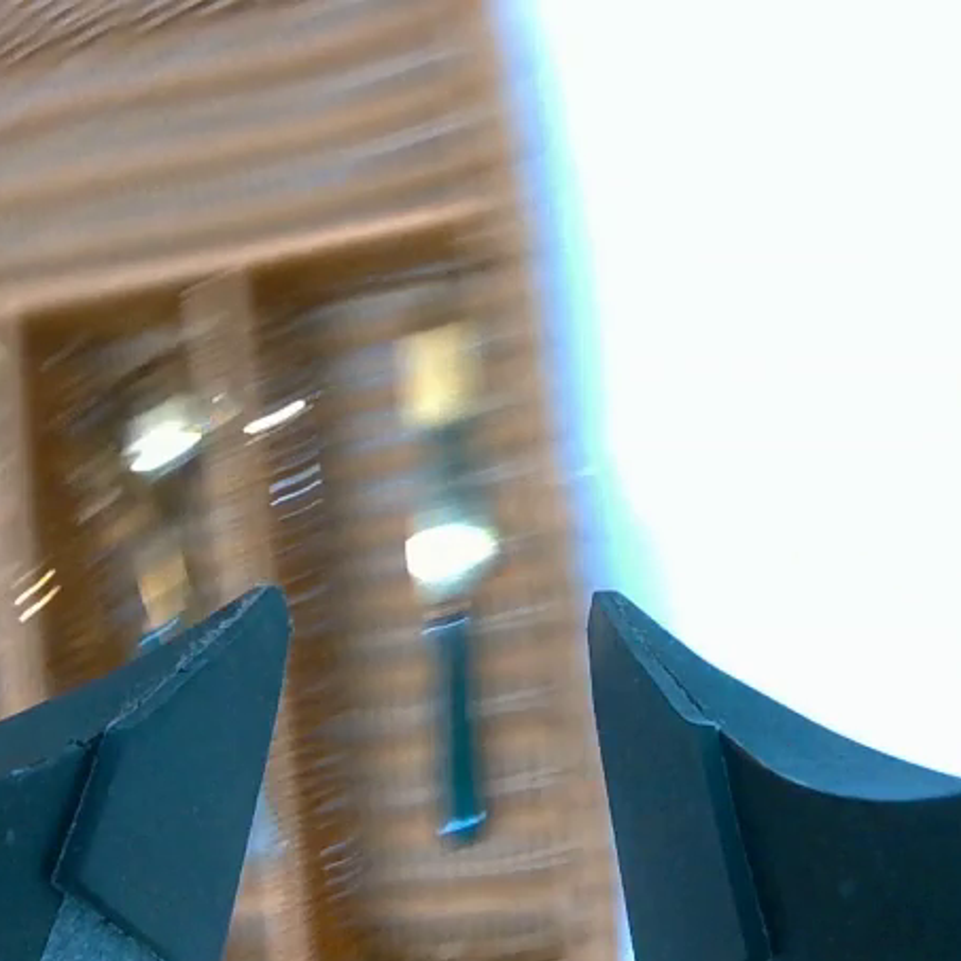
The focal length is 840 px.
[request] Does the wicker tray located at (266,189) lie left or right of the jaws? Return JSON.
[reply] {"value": "left"}
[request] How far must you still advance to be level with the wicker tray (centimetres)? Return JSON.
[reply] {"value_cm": 20.4}
